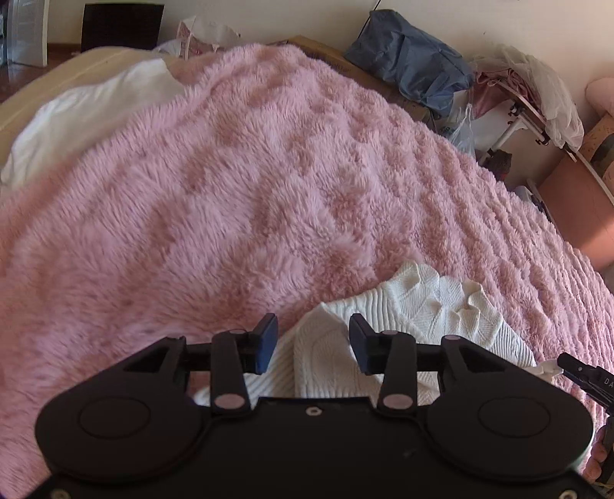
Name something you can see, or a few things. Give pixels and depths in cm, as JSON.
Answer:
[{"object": "pink blanket", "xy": [230, 200], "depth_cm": 23.0}, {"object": "white sweater", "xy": [434, 307], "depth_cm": 25.7}]

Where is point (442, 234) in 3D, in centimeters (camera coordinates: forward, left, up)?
(33.6, -15.9, 1.9)

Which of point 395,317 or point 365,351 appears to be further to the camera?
point 395,317

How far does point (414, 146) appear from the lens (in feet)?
1.570

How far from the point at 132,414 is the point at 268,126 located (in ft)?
0.967

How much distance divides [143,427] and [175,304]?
0.137 m

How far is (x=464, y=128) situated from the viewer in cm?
111.5

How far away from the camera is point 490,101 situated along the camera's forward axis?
1080 mm

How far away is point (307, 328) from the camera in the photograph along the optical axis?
0.626 ft

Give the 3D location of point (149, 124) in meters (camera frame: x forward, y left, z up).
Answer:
(0.230, 0.166, 0.124)

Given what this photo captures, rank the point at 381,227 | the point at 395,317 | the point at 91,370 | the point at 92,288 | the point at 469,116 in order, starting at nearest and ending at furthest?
the point at 91,370 < the point at 92,288 < the point at 395,317 < the point at 381,227 < the point at 469,116

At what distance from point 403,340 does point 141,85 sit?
0.458m

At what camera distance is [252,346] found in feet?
0.325

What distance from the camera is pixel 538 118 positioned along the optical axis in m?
0.830

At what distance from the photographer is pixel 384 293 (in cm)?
24.2

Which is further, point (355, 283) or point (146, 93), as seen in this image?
point (146, 93)

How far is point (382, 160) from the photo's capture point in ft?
1.288

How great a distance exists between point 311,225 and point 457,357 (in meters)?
0.190
